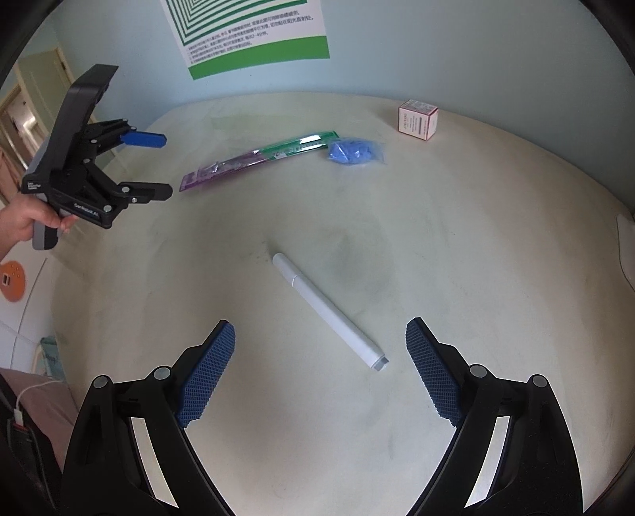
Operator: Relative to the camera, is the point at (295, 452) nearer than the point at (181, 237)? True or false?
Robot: true
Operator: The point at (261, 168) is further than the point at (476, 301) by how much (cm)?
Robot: The distance from the camera to the point at (261, 168) exceeds that to the point at (476, 301) by 13 centimeters.
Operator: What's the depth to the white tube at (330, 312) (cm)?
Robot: The estimated depth of the white tube at (330, 312) from the camera is 17 centimeters.
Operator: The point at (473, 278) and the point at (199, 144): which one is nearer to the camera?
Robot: Of the two, the point at (473, 278) and the point at (199, 144), the one nearest the camera is the point at (473, 278).
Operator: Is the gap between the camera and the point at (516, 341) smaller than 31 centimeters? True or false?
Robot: true
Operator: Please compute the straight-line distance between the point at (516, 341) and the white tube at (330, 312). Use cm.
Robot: Measured in 3D, the distance from the point at (516, 341) to the white tube at (330, 312) is 15 centimeters.
